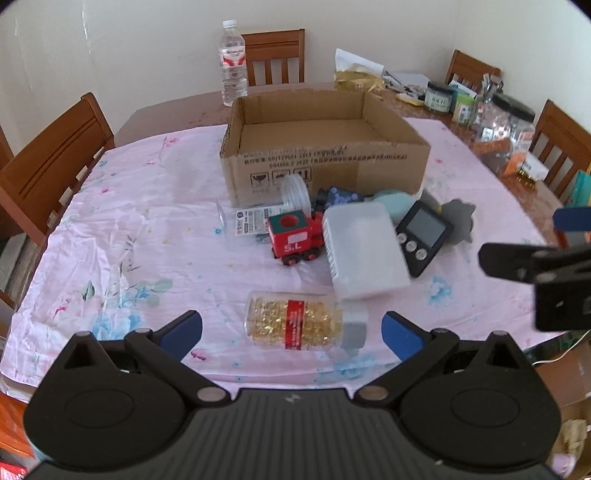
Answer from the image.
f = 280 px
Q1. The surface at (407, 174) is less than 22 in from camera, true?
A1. Yes.

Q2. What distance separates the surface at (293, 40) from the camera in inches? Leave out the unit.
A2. 41.5

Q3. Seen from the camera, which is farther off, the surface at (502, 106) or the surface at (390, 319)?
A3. surface at (502, 106)

